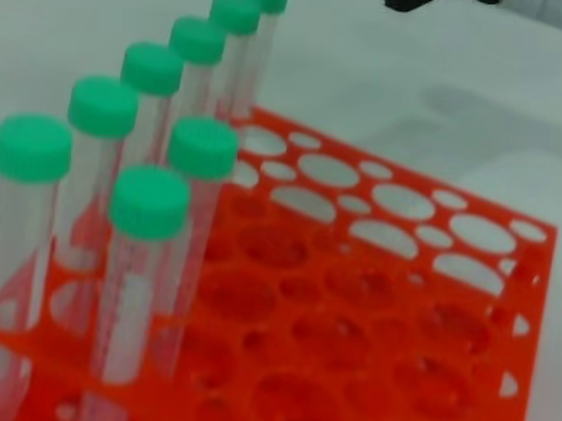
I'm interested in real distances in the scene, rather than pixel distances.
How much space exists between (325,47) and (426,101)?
0.297 ft

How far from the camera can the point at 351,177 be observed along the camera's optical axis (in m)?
0.497

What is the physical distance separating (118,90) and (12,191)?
0.165ft

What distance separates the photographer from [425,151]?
55.6 cm

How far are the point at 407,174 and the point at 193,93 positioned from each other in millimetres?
122

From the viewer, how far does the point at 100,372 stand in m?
0.259

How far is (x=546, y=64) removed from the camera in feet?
2.458

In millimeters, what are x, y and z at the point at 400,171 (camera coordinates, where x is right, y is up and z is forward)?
(55, 18, 414)

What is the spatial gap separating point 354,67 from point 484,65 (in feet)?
0.422

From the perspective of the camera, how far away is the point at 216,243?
33.5 centimetres

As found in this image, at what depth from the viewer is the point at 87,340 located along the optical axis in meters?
0.270

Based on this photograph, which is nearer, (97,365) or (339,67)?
(97,365)

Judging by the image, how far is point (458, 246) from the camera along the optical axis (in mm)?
372

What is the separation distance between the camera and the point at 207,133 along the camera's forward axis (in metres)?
0.265

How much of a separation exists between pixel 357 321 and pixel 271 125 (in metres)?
0.134

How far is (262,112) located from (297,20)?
0.283 metres

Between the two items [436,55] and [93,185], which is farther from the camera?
[436,55]

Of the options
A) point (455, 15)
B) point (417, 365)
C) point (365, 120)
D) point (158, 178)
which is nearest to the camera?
point (158, 178)

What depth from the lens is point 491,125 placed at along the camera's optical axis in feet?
2.012

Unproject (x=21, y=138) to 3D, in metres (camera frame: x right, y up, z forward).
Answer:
(-0.069, 0.019, 0.232)

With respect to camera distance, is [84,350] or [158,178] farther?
[84,350]

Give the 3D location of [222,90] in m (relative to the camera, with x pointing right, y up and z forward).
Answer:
(-0.025, 0.051, 0.374)

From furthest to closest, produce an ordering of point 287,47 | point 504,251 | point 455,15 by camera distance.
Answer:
point 455,15, point 287,47, point 504,251
